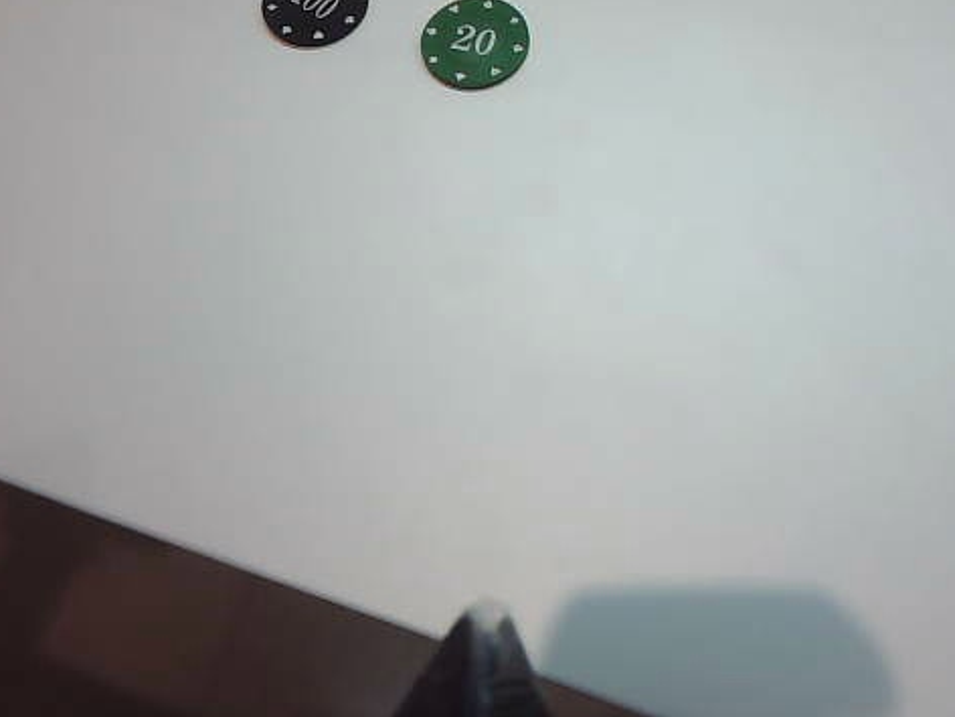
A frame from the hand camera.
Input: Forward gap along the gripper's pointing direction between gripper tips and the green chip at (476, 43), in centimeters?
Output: 25 cm
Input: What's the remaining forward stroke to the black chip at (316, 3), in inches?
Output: 11 in
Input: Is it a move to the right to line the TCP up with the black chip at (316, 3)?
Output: no
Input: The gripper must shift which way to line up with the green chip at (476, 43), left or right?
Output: left
